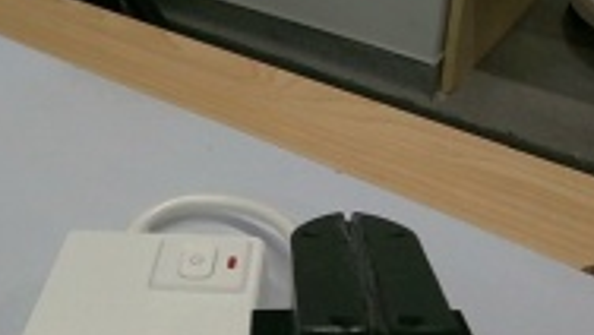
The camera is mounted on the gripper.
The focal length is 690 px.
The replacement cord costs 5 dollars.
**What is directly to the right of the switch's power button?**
A small red indicator is to the right of the button.

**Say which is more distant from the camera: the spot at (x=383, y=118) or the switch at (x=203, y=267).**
The spot at (x=383, y=118)

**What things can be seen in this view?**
White power strip, white cord, table, black gripper

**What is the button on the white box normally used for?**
Turning power on or off

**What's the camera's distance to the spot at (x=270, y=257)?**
12.3 in

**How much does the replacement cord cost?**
The replacement cord costs 5 dollars.

